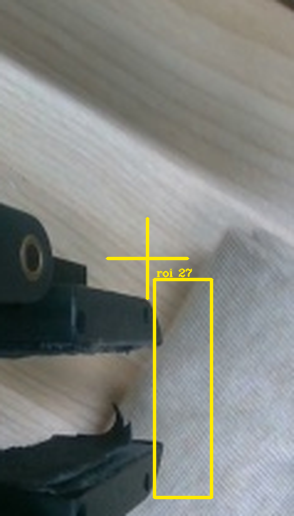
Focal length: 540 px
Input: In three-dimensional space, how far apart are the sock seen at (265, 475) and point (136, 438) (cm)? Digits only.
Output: 2.9
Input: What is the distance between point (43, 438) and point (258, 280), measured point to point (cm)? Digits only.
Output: 6.2
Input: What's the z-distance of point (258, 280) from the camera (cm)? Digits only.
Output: 10.8
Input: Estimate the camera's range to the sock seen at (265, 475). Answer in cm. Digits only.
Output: 10.8
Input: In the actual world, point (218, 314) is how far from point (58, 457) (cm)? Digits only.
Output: 4.4
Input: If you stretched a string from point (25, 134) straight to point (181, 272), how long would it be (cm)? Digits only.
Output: 4.9
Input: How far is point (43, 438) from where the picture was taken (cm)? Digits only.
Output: 12.3
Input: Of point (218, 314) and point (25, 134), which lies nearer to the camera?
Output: point (218, 314)
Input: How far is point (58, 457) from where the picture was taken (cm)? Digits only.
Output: 8.6
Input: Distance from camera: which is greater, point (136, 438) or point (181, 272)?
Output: point (181, 272)
